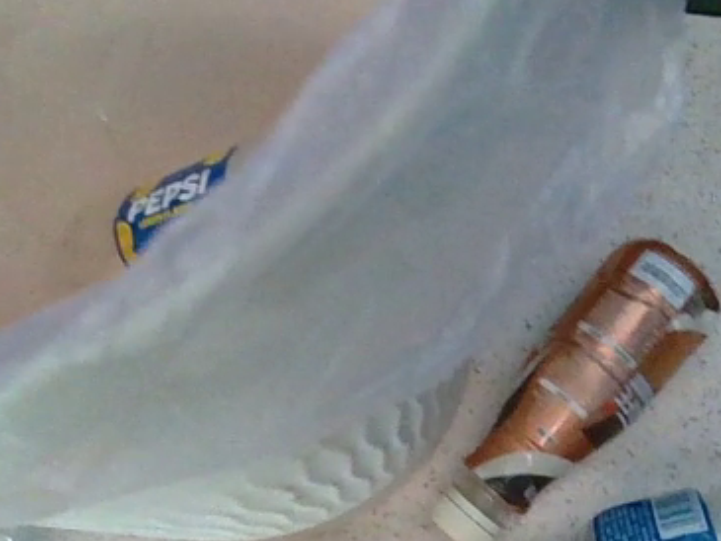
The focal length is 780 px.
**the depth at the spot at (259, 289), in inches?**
3.9 inches from the camera.

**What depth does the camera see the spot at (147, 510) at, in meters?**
Looks like 0.187 meters.

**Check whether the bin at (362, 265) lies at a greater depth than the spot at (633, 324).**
no

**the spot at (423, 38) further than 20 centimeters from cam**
no

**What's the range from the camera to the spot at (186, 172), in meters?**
Around 0.354 meters.

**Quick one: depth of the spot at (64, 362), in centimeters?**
Close to 9.5 centimeters.

